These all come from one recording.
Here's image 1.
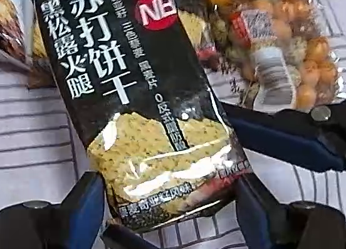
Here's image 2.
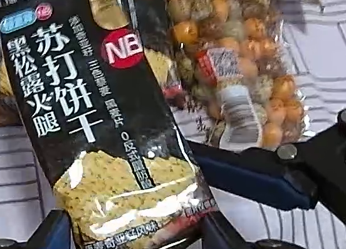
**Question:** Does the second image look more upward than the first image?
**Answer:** yes

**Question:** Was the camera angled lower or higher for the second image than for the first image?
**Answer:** higher

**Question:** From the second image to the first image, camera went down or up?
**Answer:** down

